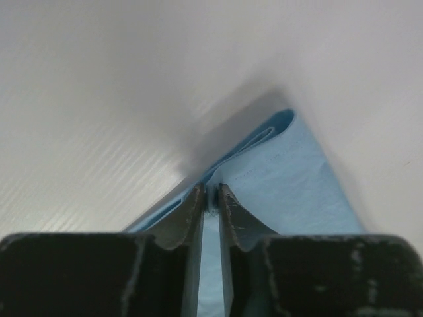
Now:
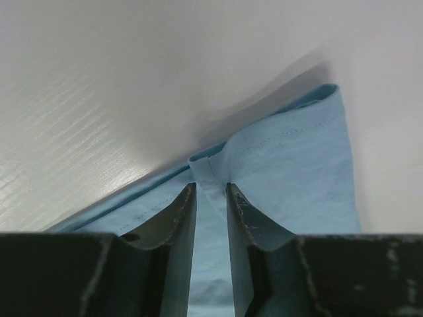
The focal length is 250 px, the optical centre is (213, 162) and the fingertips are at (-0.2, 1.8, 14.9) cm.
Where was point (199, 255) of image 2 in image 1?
[210, 278]
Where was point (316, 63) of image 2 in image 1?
[269, 85]
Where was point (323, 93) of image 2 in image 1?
[279, 119]
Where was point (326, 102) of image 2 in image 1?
[293, 125]
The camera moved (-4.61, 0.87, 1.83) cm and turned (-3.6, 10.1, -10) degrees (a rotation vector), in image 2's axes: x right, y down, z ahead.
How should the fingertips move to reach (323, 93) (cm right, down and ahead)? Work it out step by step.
Same point in image 1: (279, 119)
Lens distortion: small
Without the rotation = (279, 119) rotated by (3.6, -10.1, 10) degrees = (242, 112)
Parallax in x = 242 - 323 = -81 px
Pixels from centre = 242 - 213 = 29 px
Depth = (focal length · move right - pixels from centre · move ahead) / parallax = (250 · (-4.61) - 29 · 1.83) / (-81) = (-1152.5 - 53.07) / (-81) = -1205.57 / (-81) = 14.9 cm
Right of the camera = (x - centre x) · depth / focal length = (323 - 213) · 14.9 / 250 = 6.6 cm
Down from the camera = (y - centre y) · depth / focal length = (93 - 162) · 14.9 / 250 = -4.1 cm
From the fingertips = (right, down, depth) - fingertips = (6.6, -4.1, 14.9) - (-0.2, 1.8, 14.9) = (6.8, -5.9, 0.0) cm
Between the fingers? no
